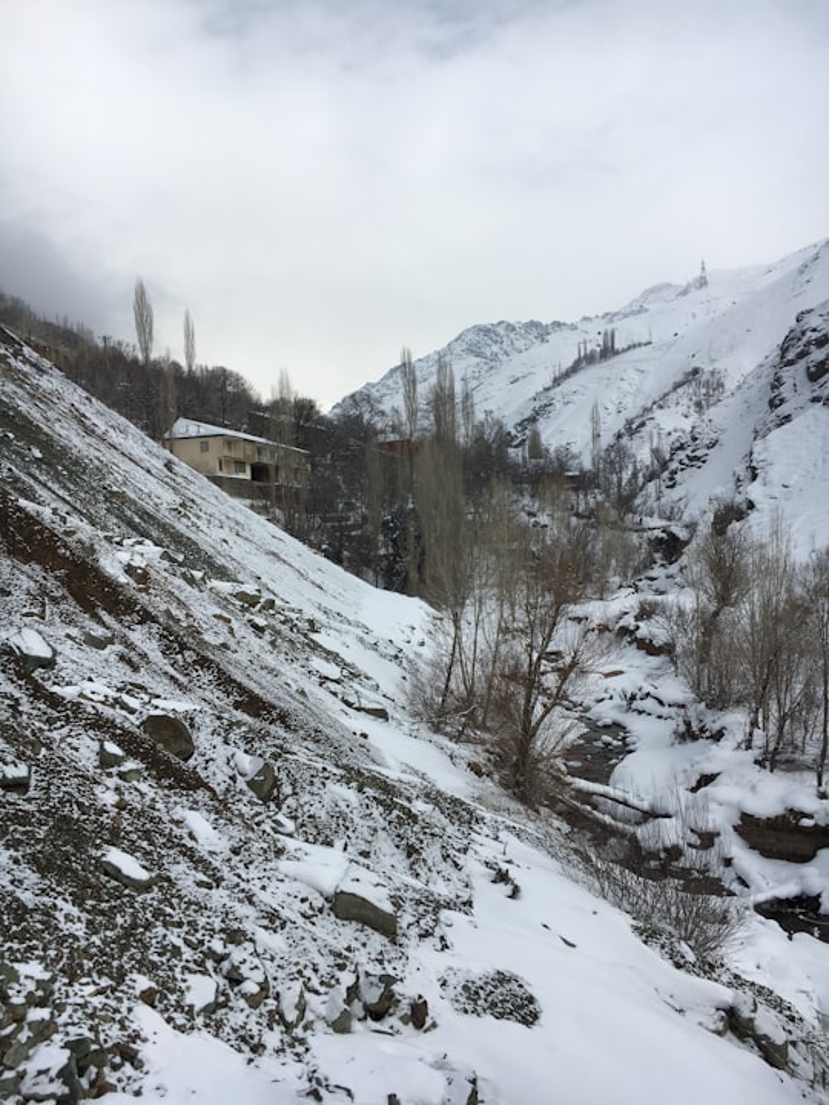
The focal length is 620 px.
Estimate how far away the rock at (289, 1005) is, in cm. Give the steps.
Endpoints: (292, 981), (292, 1029)
Real size ≈ 32.4 cm
Size in pixels = 1029 - 981 = 48 px
Depth = focal length * real size / size in pixels = 620 * 32.4 / 48 = 418.5 cm
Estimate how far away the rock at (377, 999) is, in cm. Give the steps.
Endpoints: (377, 975), (377, 1021)
Real size ≈ 33.6 cm
Size in pixels = 1021 - 975 = 46 px
Depth = focal length * real size / size in pixels = 620 * 33.6 / 46 = 452.9 cm
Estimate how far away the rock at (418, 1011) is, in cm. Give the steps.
Endpoints: (418, 996), (418, 1030)
Real size ≈ 24.7 cm
Size in pixels = 1030 - 996 = 34 px
Depth = focal length * real size / size in pixels = 620 * 24.7 / 34 = 450.4 cm
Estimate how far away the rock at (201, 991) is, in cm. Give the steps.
Endpoints: (199, 974), (199, 1012)
Real size ≈ 24.3 cm
Size in pixels = 1012 - 974 = 38 px
Depth = focal length * real size / size in pixels = 620 * 24.3 / 38 = 396.5 cm
